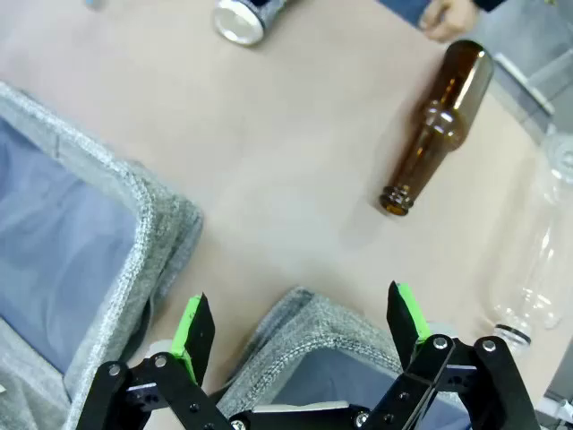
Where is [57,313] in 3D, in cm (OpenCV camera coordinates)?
(-19.4, 7.8, 22.1)

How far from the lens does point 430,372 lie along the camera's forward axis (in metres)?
0.086

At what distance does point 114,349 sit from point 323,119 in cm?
23.2

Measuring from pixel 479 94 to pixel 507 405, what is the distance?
26.3 centimetres

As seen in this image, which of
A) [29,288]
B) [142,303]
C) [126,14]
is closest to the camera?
[142,303]

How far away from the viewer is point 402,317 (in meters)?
0.119

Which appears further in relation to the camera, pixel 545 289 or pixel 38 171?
pixel 545 289

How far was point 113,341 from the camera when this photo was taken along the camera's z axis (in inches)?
5.68

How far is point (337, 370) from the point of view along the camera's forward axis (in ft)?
0.786

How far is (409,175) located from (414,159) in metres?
0.014

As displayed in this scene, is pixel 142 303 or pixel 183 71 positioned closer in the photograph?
pixel 142 303

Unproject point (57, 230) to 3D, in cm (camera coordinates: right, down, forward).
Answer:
(-19.3, 0.7, 22.8)

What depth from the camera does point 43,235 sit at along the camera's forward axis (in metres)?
0.226

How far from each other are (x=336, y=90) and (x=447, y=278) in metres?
0.195

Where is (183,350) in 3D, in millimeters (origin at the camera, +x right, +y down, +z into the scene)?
(-37, 46, 107)

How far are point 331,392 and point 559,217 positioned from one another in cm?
32.8

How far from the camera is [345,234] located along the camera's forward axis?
0.855ft

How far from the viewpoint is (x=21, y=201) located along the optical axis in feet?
0.736

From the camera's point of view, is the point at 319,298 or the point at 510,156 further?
the point at 510,156

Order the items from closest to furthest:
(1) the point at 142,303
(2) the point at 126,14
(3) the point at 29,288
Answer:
(1) the point at 142,303
(3) the point at 29,288
(2) the point at 126,14

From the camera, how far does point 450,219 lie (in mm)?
274

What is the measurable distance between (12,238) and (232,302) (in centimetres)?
21.2

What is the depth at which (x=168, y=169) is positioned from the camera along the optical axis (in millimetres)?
248
